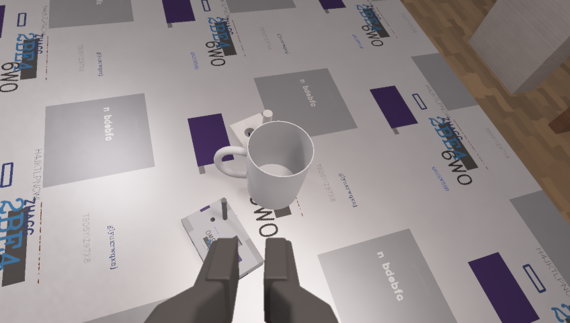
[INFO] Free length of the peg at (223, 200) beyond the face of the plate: 5.2 centimeters
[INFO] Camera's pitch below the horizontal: 57°
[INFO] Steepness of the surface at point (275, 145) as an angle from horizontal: 88°
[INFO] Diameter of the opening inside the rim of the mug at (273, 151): 7.7 centimeters
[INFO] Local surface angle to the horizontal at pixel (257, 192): 87°
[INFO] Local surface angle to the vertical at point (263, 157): 3°
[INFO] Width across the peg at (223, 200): 0.6 centimeters
